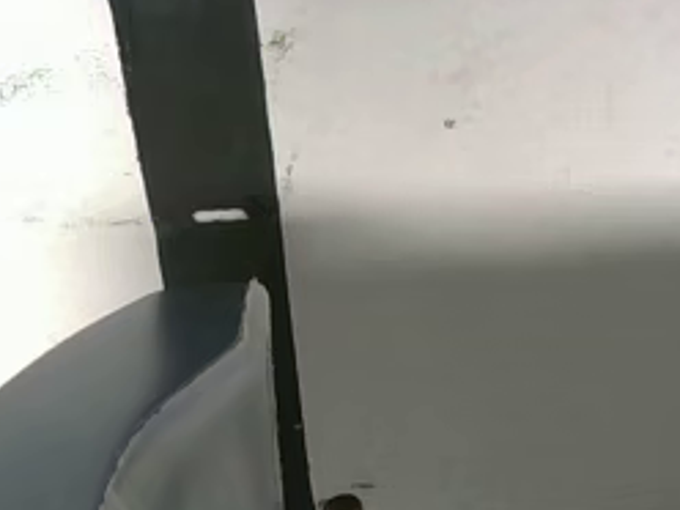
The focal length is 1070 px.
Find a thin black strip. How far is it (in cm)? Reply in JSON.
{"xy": [182, 67], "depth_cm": 15.1}
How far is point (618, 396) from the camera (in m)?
0.18
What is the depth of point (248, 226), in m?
0.17
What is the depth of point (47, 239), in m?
0.17
